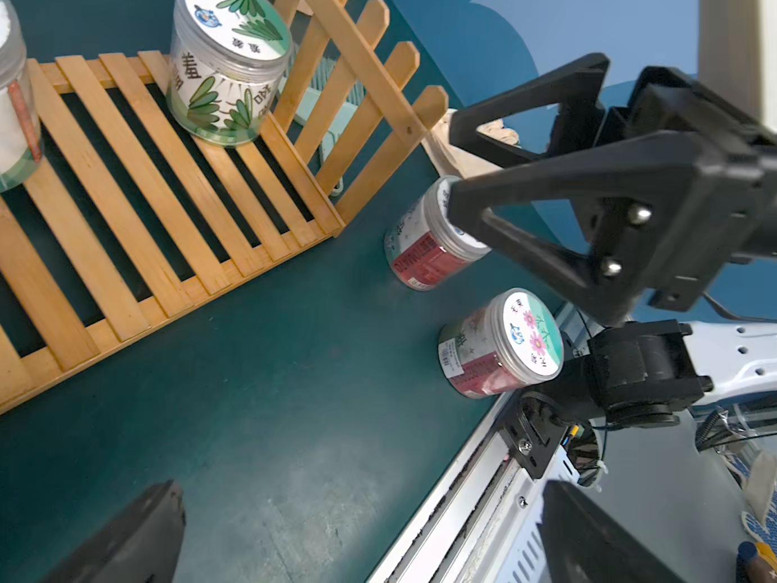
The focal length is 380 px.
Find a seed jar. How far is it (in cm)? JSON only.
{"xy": [501, 350], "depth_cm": 32.7}
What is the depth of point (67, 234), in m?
0.237
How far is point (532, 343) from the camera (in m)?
0.338
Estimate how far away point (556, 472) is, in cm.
41.0
